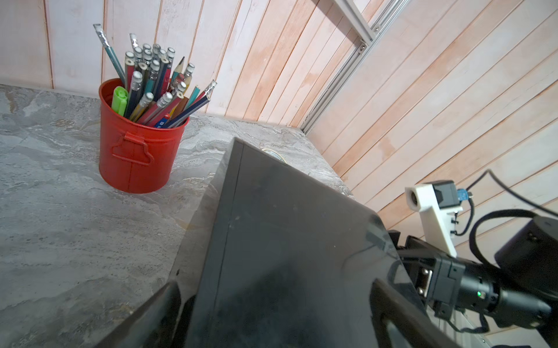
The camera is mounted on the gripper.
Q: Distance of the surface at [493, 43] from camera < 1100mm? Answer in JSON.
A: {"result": true}
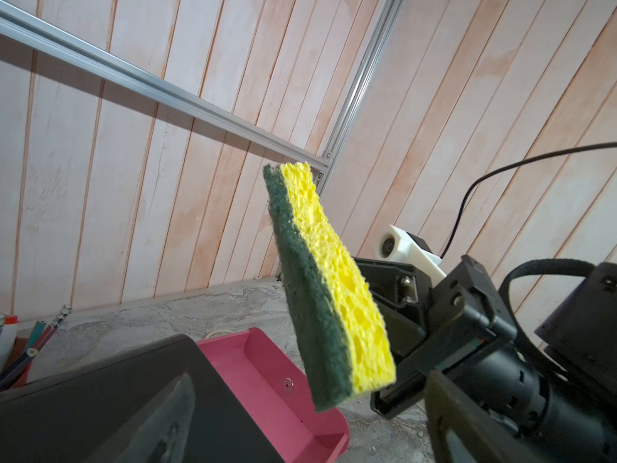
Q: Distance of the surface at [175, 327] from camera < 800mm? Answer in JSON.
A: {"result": true}
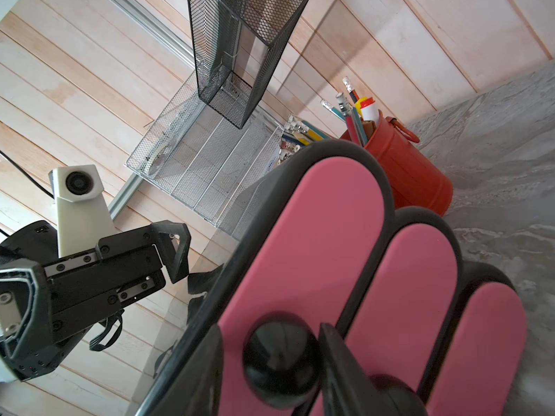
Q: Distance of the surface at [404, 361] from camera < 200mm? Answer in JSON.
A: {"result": true}
